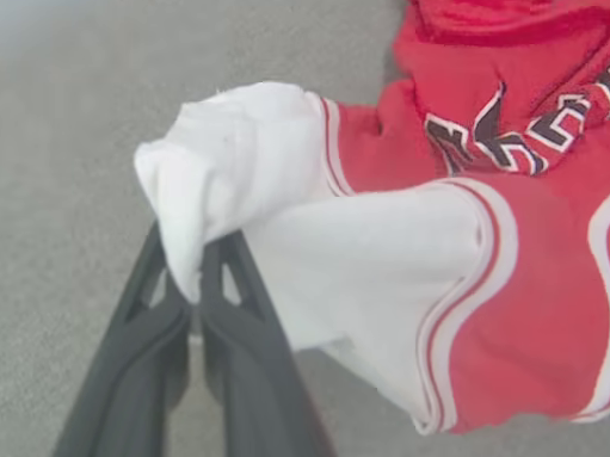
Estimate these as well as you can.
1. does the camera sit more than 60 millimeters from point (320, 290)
Yep
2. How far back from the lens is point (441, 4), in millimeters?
360 millimeters
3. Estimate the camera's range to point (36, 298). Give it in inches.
11.9 inches
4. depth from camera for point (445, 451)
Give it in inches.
11.3 inches
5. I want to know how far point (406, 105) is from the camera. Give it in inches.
12.5 inches
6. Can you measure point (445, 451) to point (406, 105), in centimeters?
17.2 centimeters
